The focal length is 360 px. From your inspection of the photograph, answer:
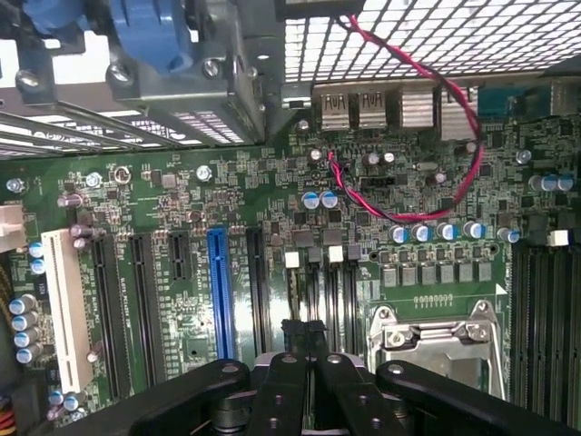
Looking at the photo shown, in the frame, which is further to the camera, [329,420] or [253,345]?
[253,345]

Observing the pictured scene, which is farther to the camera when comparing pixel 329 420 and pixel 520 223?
pixel 520 223

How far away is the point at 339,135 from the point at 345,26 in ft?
0.299

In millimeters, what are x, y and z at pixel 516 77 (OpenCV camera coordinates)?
(99, -63, 154)

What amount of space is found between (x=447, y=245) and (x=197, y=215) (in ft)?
0.444

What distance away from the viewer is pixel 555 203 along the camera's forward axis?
19.3 centimetres

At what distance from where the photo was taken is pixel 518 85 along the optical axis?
0.539ft

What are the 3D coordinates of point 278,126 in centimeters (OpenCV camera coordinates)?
(-0.6, -4.9, 18.4)

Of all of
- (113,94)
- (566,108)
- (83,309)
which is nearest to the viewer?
(113,94)

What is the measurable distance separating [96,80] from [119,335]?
156 mm

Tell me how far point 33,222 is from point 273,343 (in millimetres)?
145

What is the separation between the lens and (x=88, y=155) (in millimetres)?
186

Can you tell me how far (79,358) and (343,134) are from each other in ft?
0.597

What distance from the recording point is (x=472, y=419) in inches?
3.18

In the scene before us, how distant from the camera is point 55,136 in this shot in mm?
132

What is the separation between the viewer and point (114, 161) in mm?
187

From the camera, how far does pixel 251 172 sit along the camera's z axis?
0.189 metres

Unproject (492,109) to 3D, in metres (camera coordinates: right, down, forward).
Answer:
(0.103, -0.057, 0.181)

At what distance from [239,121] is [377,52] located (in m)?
0.051

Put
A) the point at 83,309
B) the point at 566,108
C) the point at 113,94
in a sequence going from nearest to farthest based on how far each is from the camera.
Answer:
the point at 113,94 → the point at 566,108 → the point at 83,309

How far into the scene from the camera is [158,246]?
19.2 centimetres

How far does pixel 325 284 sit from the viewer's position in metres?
0.194

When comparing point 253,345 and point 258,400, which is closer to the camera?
point 258,400
